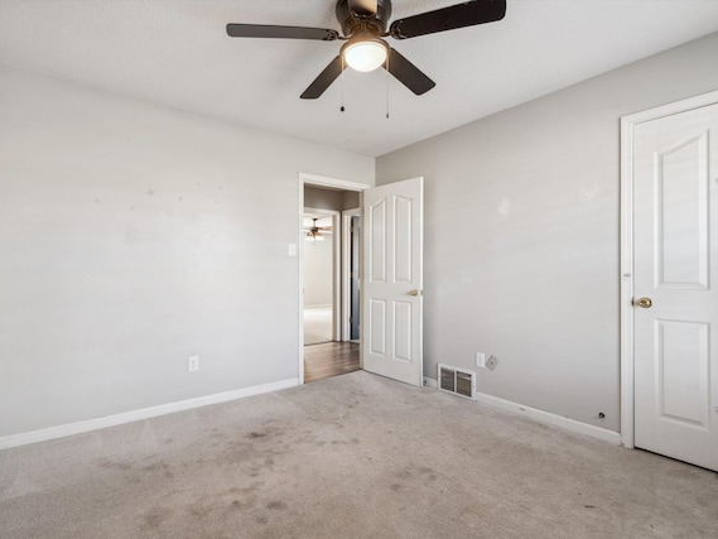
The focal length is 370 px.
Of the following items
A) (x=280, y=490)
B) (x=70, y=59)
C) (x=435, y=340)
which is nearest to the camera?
(x=280, y=490)

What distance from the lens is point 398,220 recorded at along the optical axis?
156 inches

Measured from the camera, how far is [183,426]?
281 cm

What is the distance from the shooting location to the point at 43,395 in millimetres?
2552

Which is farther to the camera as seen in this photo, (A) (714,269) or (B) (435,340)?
(B) (435,340)

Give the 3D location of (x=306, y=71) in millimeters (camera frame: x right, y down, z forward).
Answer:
(-360, -1347, 2530)

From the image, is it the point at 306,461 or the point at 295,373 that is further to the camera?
the point at 295,373

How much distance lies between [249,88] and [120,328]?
81.5 inches

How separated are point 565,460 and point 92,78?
4061 mm

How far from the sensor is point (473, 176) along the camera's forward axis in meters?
3.43

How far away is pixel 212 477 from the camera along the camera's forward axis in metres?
2.11

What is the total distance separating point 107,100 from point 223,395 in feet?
8.44

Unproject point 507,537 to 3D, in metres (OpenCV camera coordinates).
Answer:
(0.66, 1.18, 1.65)

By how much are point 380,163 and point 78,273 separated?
10.4 ft

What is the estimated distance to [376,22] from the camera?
179cm

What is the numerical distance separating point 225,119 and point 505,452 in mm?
3450

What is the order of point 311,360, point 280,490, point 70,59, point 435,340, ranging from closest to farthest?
point 280,490
point 70,59
point 435,340
point 311,360

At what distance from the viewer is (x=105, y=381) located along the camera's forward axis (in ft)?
9.12

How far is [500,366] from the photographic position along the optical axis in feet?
10.6

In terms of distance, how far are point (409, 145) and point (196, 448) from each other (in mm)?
3406

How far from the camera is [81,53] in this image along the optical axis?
232 cm

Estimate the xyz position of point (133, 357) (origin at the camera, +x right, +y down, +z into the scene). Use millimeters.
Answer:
(-1769, 692, 2903)

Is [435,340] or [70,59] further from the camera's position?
[435,340]
